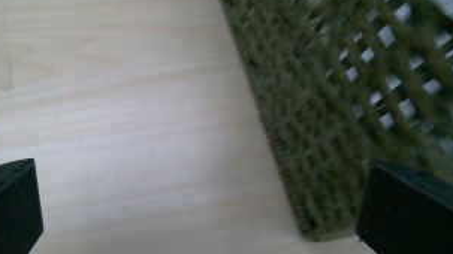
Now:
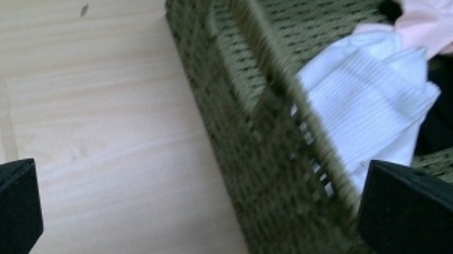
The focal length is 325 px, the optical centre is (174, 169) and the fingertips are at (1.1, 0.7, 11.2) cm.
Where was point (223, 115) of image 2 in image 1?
[271, 26]
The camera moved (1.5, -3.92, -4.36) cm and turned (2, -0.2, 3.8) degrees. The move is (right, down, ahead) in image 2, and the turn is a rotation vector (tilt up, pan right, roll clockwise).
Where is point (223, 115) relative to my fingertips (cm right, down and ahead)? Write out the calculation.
Same point in image 1: (271, 26)
Lens distortion: small
With the camera's turn undone = (271, 26) rotated by (-2, 0.2, -3.8) degrees = (262, 33)
Parallax in y = 33 - 115 = -82 px
Pixels from centre = 33 - 169 = -136 px
Depth = (focal length * move down - pixels from centre * move ahead) / parallax = (325 * (-3.92) - (-136) * (-4.36)) / (-82) = (-1274 - 592.96) / (-82) = -1866.96 / (-82) = 22.8 cm
Right of the camera = (x - centre x) * depth / focal length = (223 - 174) * 22.8 / 325 = 3.4 cm
Down from the camera = (y - centre y) * depth / focal length = (115 - 169) * 22.8 / 325 = -3.8 cm
From the fingertips = (right, down, depth) - fingertips = (3.4, -3.8, 22.8) - (1.1, 0.7, 11.2) = (2.3, -4.5, 11.6) cm
Would the fingertips close on that exact spot? no
